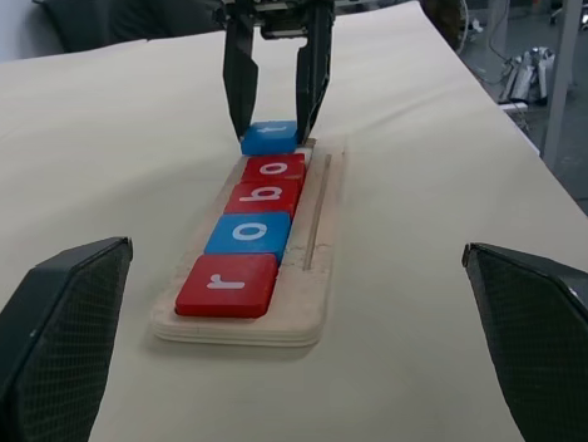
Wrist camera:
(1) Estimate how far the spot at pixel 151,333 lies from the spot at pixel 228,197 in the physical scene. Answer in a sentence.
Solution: The Euclidean distance from the spot at pixel 228,197 to the spot at pixel 151,333 measures 4.0 in.
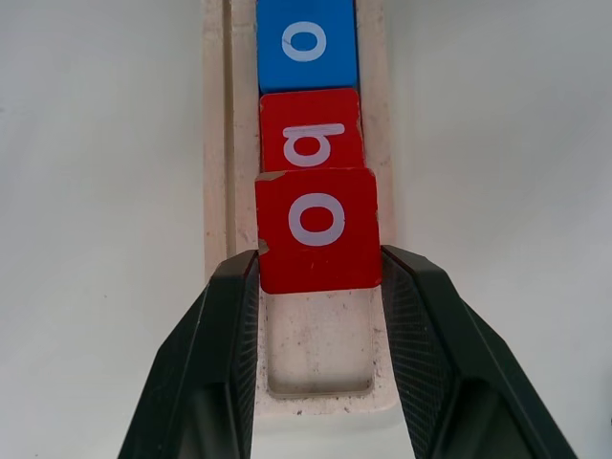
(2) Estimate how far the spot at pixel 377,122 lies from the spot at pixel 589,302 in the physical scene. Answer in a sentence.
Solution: The Euclidean distance from the spot at pixel 589,302 to the spot at pixel 377,122 measures 3.8 in.
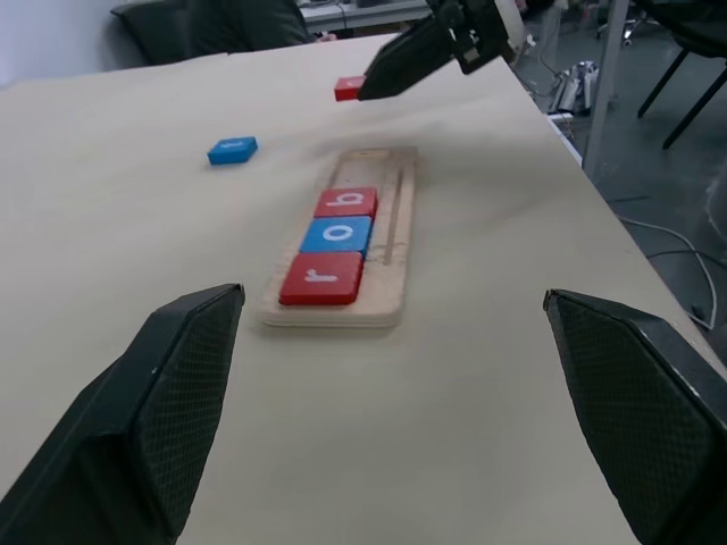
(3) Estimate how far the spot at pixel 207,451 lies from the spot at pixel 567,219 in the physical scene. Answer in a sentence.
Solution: The Euclidean distance from the spot at pixel 567,219 to the spot at pixel 207,451 measures 8.8 in.
